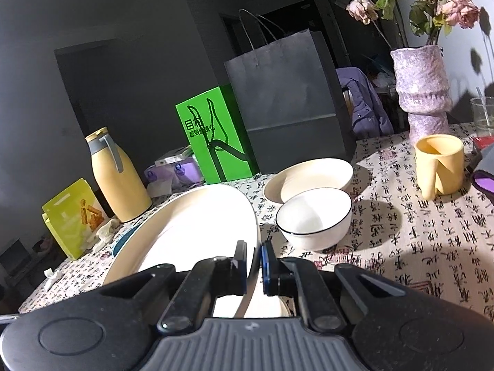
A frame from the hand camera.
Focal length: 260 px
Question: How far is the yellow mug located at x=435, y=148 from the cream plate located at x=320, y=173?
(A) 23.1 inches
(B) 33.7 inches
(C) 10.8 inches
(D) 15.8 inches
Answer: (C) 10.8 inches

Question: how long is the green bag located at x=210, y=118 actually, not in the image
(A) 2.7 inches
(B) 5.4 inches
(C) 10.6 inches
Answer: (C) 10.6 inches

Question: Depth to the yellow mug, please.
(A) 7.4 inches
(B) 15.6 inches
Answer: (B) 15.6 inches

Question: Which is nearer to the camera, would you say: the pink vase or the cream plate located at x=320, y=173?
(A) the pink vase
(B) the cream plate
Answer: (A) the pink vase

